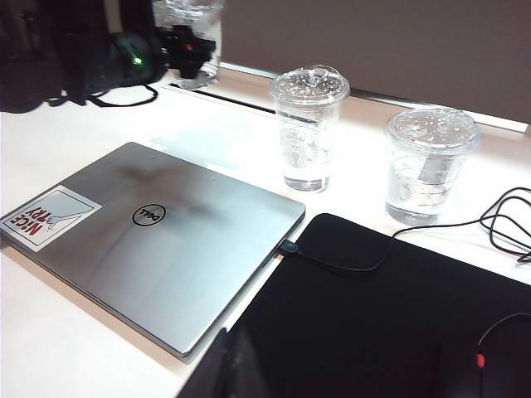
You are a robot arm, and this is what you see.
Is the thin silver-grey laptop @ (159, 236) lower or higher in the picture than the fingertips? higher
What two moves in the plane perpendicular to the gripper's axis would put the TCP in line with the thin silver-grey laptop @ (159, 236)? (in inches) left 5, then down 7
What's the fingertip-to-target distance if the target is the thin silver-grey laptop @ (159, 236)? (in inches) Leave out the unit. 14
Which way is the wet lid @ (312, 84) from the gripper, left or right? right
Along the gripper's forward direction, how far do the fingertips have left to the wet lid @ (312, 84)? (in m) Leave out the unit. 0.39
